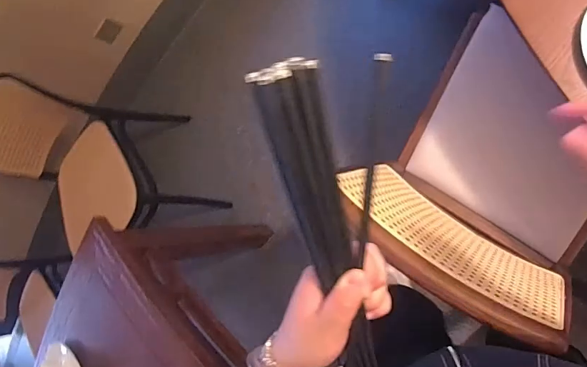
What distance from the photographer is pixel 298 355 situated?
0.960ft

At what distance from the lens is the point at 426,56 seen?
1370mm

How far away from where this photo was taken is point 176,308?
2.888 ft

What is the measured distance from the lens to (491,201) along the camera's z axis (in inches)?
33.39

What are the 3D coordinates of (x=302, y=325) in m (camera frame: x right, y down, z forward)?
(0.004, 0.097, 0.290)

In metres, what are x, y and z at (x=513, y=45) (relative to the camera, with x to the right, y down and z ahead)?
(0.466, -0.310, 0.839)

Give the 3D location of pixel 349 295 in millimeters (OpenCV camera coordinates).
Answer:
(34, 70, 269)

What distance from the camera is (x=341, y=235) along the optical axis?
0.271m

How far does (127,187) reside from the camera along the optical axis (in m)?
1.252

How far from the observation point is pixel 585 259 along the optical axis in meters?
0.814

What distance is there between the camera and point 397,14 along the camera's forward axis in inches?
57.37

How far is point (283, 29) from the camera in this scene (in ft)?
5.754
